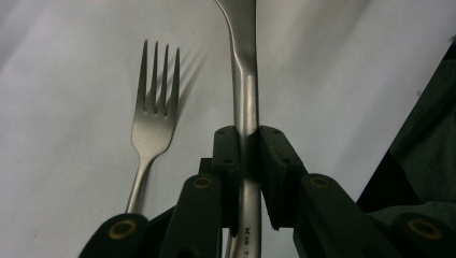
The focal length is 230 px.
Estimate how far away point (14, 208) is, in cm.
12.9
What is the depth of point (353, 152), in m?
0.147
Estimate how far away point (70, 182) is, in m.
0.132
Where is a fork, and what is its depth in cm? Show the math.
Location: (154, 122)
Edge pixels: (132, 126), (173, 131)
Span in pixels = sqrt((173 - 132)^2 + (131 - 126)^2) = 41 px
Physical span ≈ 2.3 cm
Distance = focal length * physical span / span in pixels = 230 * 2.3 / 41 = 12.9 cm
